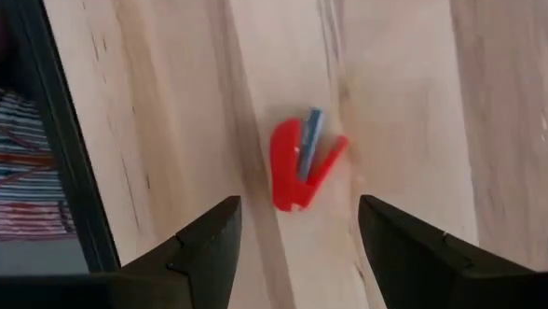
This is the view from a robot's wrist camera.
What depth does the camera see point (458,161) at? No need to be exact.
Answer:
The camera sees point (458,161) at a depth of 13 cm.
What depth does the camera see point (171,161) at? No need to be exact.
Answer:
The camera sees point (171,161) at a depth of 15 cm.
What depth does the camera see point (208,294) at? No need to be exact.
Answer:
The camera sees point (208,294) at a depth of 7 cm.
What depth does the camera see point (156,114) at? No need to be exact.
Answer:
The camera sees point (156,114) at a depth of 15 cm.
